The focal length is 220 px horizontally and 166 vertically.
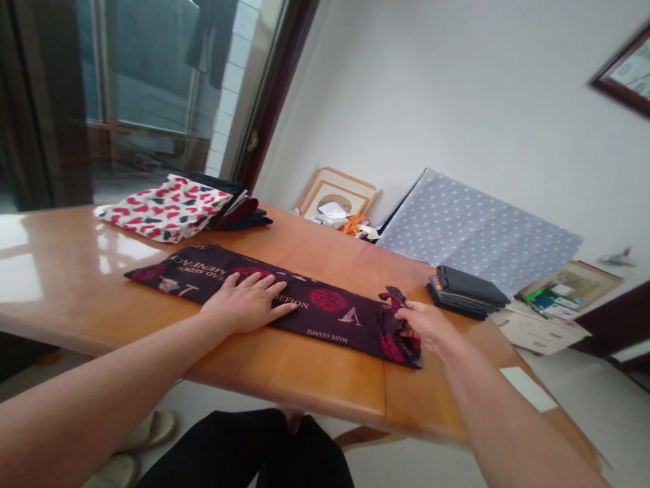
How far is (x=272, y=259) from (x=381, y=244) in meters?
1.063

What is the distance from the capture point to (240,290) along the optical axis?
1.313 feet

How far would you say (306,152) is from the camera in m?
1.568

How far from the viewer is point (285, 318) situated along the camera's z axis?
0.403 meters

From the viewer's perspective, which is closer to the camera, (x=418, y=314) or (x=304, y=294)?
(x=418, y=314)

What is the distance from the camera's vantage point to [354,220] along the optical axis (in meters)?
1.509

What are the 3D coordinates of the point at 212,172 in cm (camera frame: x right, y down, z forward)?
(-68.7, -59.1, 151.0)

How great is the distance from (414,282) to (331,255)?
0.330 meters

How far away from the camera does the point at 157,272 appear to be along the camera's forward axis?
42.0 centimetres

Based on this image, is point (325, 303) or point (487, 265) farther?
point (487, 265)

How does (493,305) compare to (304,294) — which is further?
(493,305)

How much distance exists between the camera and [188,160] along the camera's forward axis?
165.2 cm

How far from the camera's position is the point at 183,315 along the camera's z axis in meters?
0.353

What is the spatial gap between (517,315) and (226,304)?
2.120m

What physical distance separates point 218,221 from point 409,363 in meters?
0.622

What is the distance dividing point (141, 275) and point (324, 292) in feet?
1.079

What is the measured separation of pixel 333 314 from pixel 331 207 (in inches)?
48.88

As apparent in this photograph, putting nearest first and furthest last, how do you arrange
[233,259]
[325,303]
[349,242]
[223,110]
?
[325,303] < [233,259] < [349,242] < [223,110]

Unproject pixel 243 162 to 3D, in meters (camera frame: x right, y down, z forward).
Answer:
(-0.456, -0.619, 1.373)

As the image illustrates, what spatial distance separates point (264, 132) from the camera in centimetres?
129.2

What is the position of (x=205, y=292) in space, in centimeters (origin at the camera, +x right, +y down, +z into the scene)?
(-20.1, 11.2, 40.3)

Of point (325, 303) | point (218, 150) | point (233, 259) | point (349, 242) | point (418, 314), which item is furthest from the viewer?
point (218, 150)

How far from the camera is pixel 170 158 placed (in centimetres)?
166.5
